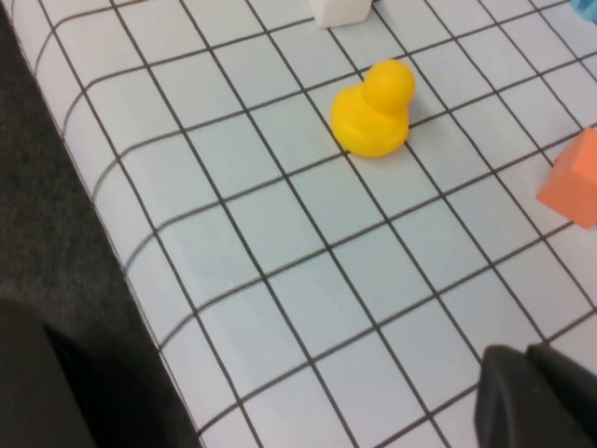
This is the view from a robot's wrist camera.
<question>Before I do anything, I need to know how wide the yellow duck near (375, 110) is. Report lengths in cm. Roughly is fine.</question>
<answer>5 cm</answer>
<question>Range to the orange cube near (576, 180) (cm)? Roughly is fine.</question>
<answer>38 cm</answer>
